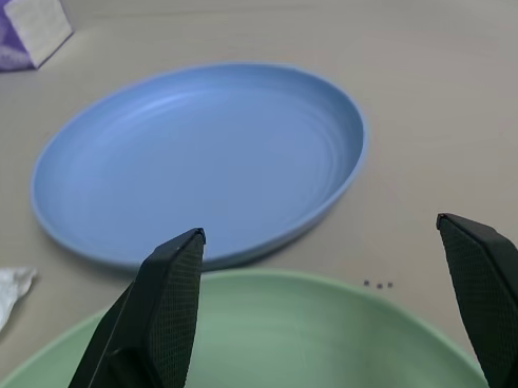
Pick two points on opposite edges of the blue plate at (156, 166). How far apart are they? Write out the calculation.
True size ≈ 18.8 cm
Opposite edges: (36, 166), (359, 166)
Size in pixels = 359 - 36 = 323 px
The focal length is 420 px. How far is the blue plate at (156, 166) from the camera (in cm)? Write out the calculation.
Distance = focal length × true size / size in pixels = 420 × 18.8 / 323 = 24.4 cm
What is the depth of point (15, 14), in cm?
37.3
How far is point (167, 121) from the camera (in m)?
0.297
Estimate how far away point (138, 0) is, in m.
0.548
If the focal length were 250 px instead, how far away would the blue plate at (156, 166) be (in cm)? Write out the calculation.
Distance = focal length × true size / size in pixels = 250 × 18.8 / 323 = 14.6 cm
